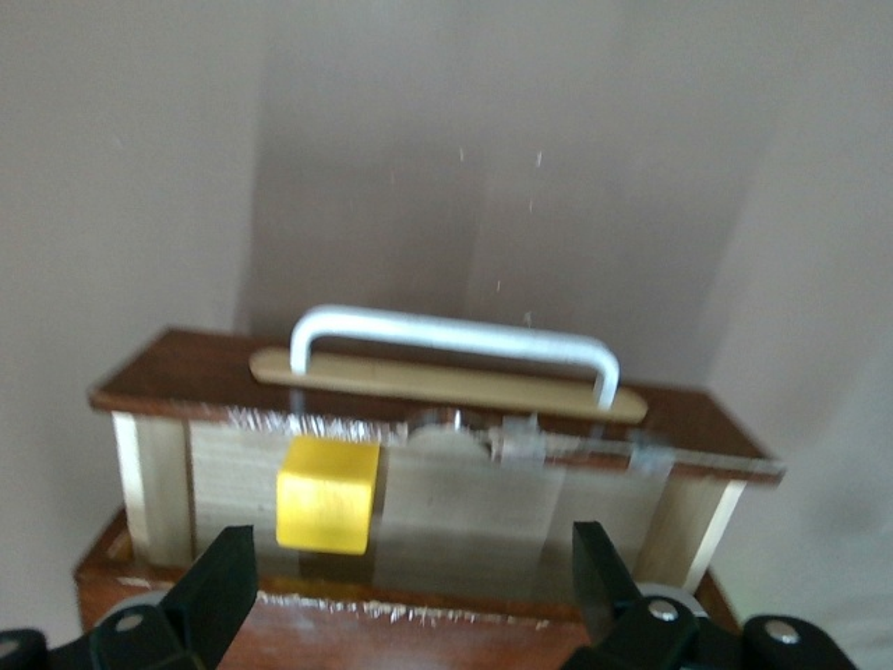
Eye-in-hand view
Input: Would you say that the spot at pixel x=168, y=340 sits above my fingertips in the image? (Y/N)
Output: Y.
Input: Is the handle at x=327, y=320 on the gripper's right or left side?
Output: Confirmed: left.
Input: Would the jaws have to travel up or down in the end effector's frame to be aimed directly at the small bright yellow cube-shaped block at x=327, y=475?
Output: Shift down.
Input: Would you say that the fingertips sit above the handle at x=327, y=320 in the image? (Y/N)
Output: N.
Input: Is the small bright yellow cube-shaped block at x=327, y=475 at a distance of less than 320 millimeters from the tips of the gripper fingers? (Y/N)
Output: Y.
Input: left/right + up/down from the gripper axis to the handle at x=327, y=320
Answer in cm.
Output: Move the gripper 4.7 centimeters left and 5.6 centimeters up.
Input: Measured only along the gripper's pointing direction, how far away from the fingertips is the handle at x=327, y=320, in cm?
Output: 10.2 centimeters along the approach axis.
